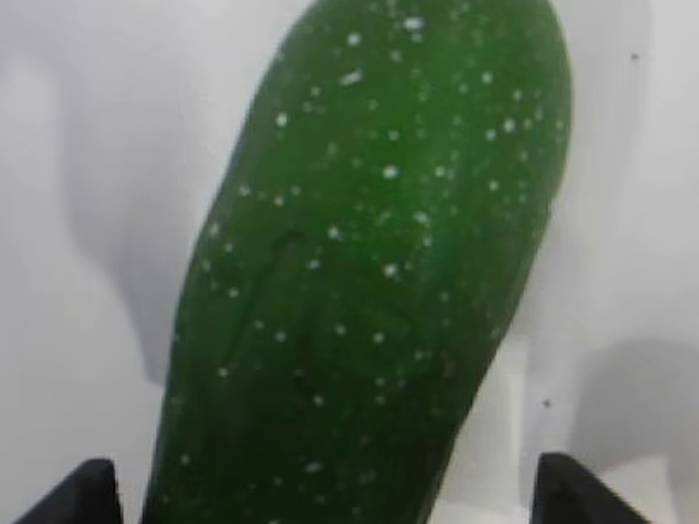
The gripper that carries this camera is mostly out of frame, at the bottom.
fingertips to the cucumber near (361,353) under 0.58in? No.
